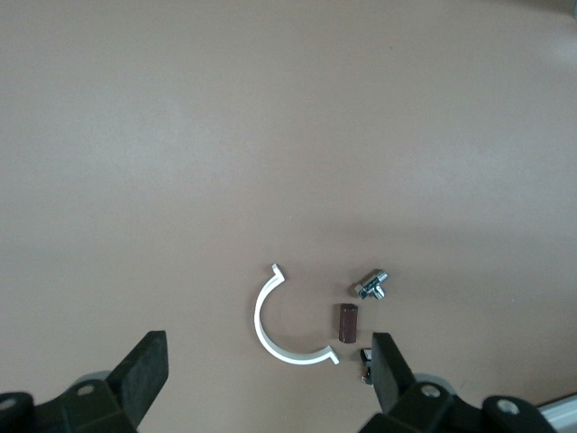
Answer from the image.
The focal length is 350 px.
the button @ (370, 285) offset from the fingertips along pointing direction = 415 millimeters.
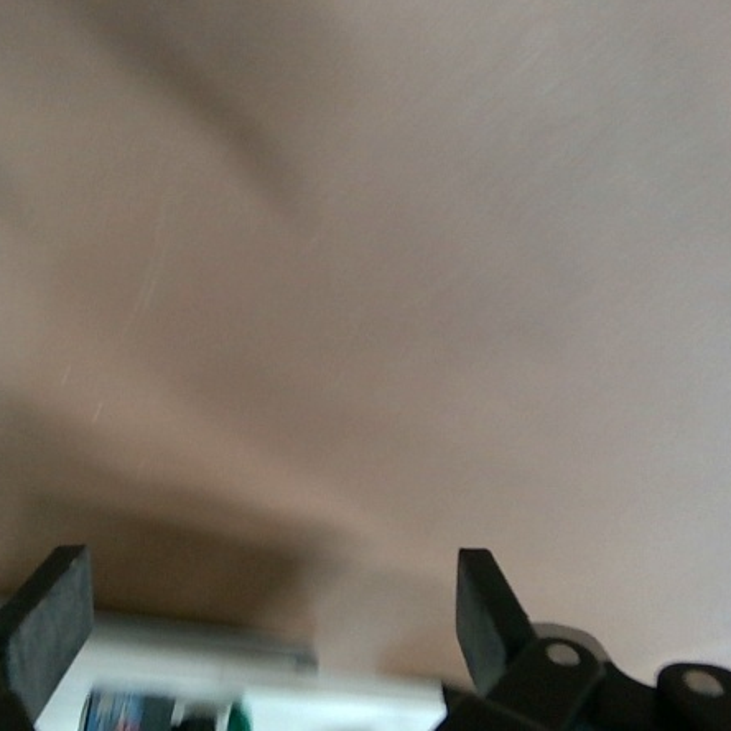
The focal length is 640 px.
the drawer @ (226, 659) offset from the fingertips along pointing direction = 275 millimeters.
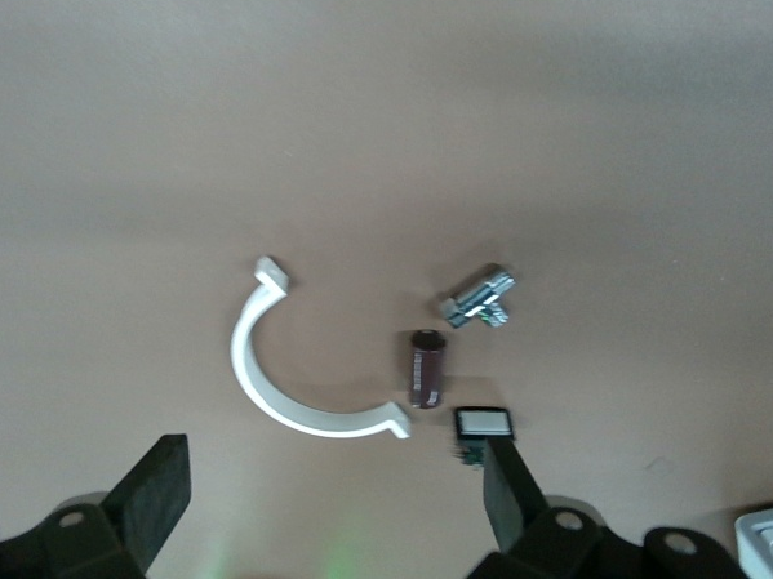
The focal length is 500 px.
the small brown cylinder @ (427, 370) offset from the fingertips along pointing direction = 236 millimeters.
